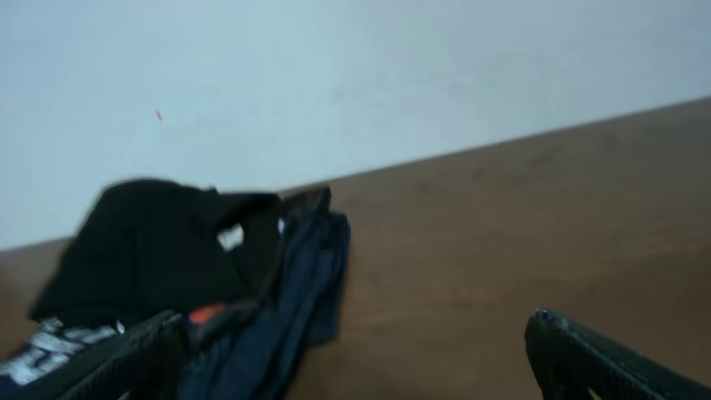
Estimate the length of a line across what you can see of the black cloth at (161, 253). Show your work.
True size ~ 18.6 cm
Edges: (64, 253), (276, 253)
Size in the image = 276 - 64 = 212 px
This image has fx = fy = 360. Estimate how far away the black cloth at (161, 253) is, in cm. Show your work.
Distance from the camera = focal length * true size / size in the image = 360 * 18.6 / 212 = 31.6 cm
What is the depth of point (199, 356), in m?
0.269
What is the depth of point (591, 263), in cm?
37.2
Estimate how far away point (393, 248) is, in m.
0.445
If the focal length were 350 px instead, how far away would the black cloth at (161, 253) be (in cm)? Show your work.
Distance from the camera = focal length * true size / size in the image = 350 * 18.6 / 212 = 30.7 cm
